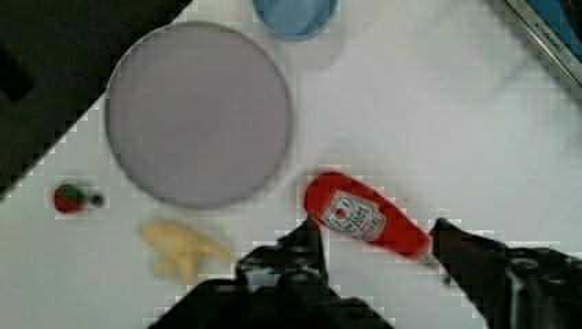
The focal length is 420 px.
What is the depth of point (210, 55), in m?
0.57
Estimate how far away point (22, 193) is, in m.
0.56
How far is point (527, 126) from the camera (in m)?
0.60
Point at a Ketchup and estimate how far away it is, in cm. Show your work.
Location: (367, 220)
Edge pixels: (357, 240), (380, 194)
Size in pixels = sqrt((380 - 357)**2 + (240 - 194)**2) = 51 px
Actual size ~ 6.6 cm
Distance from the camera = focal length * actual size / size in pixels = 420 * 6.6 / 51 = 54.4 cm
